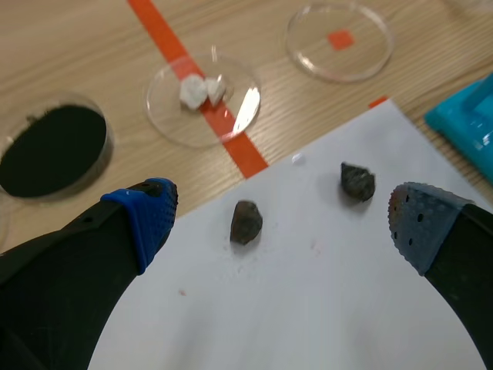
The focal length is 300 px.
To lose sight of the white paper near (324, 296) as quickly as possible by panning, which way should the camera go, left or right?
Left.
To bring the white paper near (324, 296) to the middle of the view, should the image content be dragged right or left?
Left.
